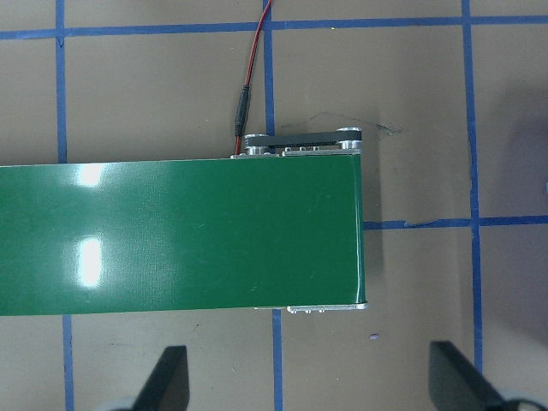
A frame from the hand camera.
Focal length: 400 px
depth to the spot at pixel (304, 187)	15.7 inches
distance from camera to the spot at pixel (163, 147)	18.2 inches
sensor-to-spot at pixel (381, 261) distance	18.4 inches
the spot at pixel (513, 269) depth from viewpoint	18.6 inches
